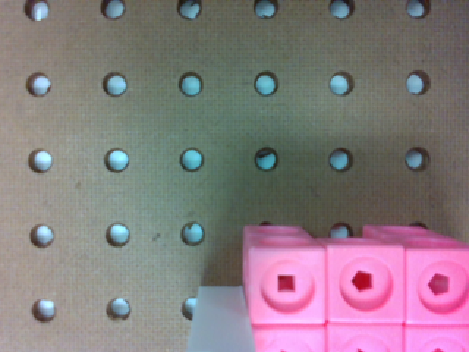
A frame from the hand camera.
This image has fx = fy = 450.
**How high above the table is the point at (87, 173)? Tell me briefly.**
It's 0.00m up.

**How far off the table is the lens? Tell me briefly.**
It's 0.15m up.

